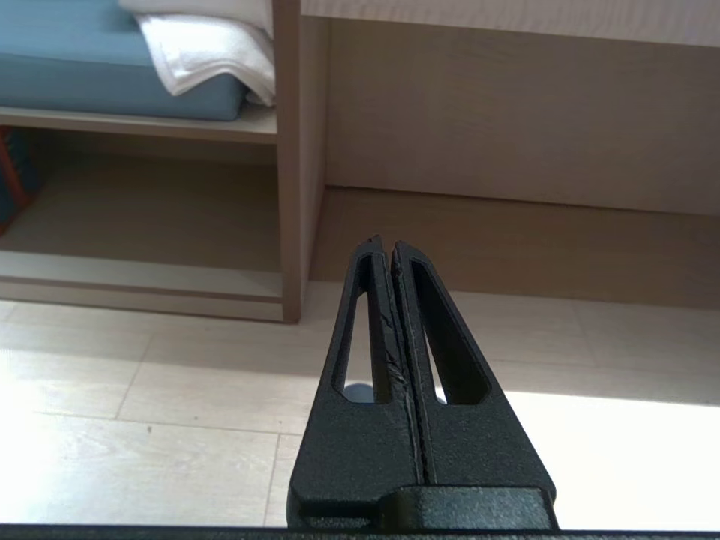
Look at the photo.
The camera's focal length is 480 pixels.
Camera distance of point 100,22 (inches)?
Point 100,22 sits about 31in away.

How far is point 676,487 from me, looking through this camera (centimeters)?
81cm.

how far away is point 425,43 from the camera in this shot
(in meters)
1.13m or so.

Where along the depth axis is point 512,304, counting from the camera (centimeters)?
Maybe 110cm.

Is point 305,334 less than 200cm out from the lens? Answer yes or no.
Yes

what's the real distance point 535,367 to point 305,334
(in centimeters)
The distance is about 47cm.

